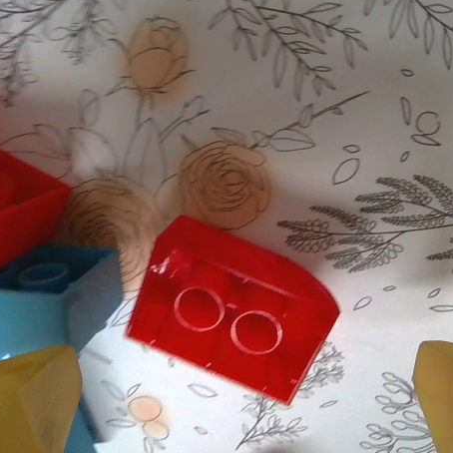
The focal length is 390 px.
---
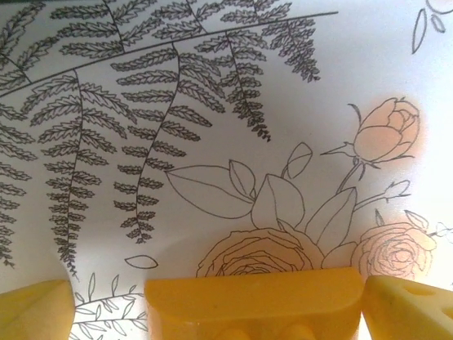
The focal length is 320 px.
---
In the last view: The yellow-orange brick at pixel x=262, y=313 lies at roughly 8 cm from the camera.
